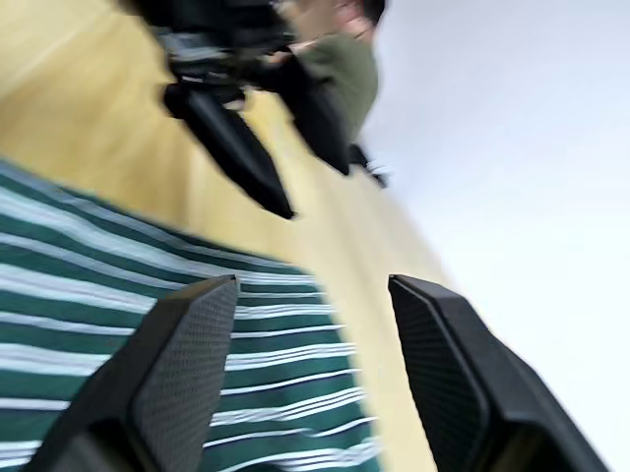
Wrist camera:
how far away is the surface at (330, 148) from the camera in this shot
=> 18.6 centimetres
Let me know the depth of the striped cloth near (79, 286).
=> 15.3 centimetres
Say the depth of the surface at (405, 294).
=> 8.7 centimetres
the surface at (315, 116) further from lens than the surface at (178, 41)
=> yes
